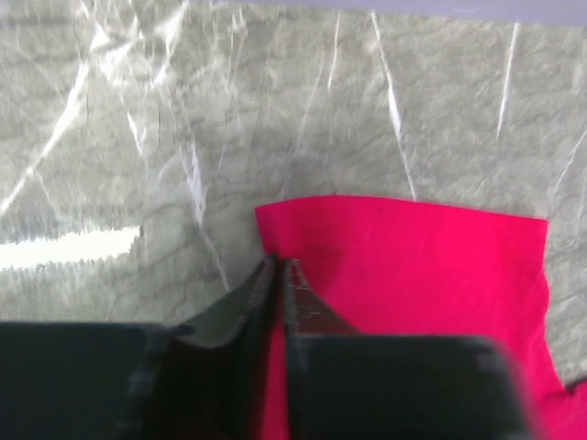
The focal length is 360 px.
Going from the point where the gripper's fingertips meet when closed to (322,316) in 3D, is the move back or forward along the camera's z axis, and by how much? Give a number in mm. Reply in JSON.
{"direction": "back", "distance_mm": 63}

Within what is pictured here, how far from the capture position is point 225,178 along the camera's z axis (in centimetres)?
14.7

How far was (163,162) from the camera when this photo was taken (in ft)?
0.46

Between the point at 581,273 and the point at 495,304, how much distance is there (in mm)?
75

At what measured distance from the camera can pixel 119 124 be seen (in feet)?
0.44

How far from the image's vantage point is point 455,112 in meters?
0.18

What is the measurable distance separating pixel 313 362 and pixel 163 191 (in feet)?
0.40

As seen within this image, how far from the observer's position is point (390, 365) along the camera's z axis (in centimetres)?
3.2

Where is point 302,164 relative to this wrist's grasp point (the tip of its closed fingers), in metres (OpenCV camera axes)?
(0.010, -0.043, 0.009)

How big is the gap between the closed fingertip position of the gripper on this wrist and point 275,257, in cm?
0.6

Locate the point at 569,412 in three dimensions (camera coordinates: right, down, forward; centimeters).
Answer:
(16.2, 11.1, 20.8)

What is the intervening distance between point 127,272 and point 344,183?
98mm

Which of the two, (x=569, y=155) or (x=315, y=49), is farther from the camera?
(x=569, y=155)

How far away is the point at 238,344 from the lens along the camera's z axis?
0.06 meters

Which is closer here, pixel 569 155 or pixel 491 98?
pixel 491 98

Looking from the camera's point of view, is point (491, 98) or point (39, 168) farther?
point (491, 98)

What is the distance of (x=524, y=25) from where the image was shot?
0.653 ft

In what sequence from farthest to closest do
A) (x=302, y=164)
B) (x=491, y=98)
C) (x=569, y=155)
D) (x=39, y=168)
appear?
(x=569, y=155)
(x=491, y=98)
(x=302, y=164)
(x=39, y=168)

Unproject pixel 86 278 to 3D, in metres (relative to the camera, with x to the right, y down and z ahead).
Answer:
(-0.076, 0.021, 0.132)

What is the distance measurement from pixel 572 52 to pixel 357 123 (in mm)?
154

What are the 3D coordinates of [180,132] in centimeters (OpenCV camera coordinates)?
(-4.4, -3.5, 14.1)

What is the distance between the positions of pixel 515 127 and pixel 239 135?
15.5cm

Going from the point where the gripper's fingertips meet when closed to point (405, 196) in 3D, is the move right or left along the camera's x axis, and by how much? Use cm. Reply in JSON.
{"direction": "right", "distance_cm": 6.1}

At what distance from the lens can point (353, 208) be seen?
16.4 cm

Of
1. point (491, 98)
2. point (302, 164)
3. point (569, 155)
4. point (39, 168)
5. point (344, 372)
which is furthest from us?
point (569, 155)

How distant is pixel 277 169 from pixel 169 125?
0.153ft

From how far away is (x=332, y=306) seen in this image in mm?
161
